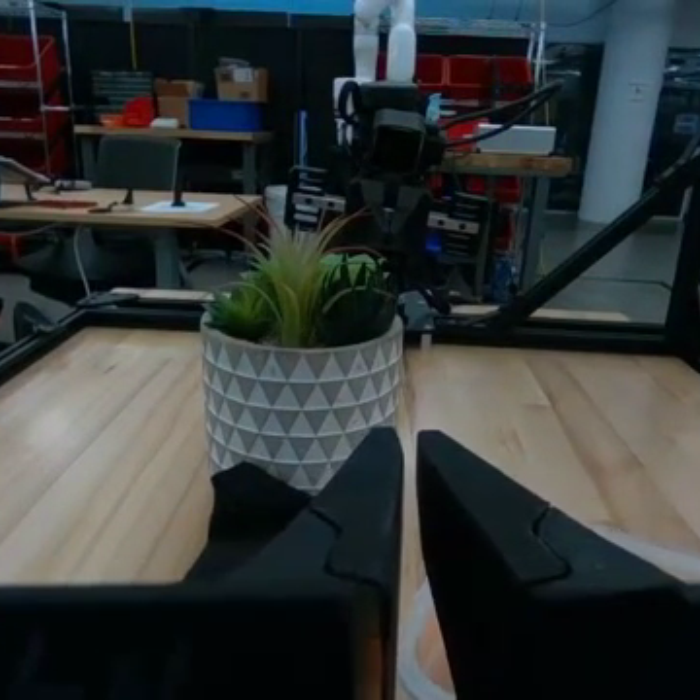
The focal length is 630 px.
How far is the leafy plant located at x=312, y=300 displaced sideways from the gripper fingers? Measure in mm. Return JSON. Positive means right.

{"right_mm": -35}

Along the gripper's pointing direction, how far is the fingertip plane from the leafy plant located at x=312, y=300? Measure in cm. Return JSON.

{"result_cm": 26.7}

